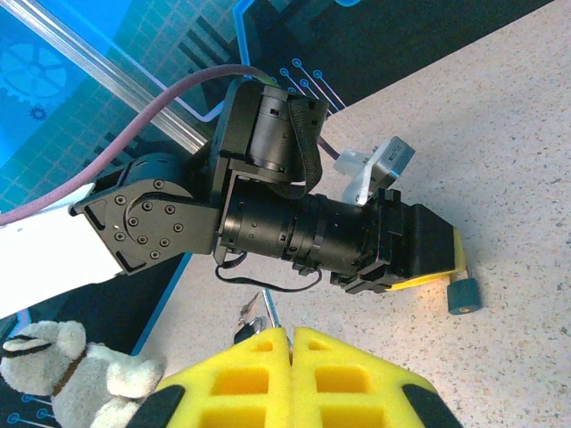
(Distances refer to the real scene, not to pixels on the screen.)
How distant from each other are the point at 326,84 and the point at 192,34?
0.914 ft

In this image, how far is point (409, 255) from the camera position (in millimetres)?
257

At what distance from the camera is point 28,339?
1.683ft

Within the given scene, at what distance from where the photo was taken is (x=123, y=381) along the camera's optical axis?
1.828ft

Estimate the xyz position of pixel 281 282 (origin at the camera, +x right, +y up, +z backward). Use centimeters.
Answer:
(-0.7, -9.1, -49.4)

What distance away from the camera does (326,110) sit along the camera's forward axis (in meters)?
0.231

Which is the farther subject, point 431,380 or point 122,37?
point 122,37

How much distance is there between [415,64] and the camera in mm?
552

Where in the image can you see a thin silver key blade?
(268, 302)

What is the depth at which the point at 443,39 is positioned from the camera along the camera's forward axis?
0.505m

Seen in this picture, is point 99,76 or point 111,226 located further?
point 99,76

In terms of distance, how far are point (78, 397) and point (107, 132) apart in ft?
1.863

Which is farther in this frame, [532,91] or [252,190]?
[532,91]

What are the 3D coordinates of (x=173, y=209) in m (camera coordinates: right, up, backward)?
(-0.069, 0.005, -0.214)

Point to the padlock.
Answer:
(244, 331)

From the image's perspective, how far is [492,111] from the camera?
0.387 m

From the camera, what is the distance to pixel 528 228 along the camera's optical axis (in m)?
0.283

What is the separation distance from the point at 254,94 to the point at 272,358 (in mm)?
180

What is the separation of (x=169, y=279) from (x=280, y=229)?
699mm
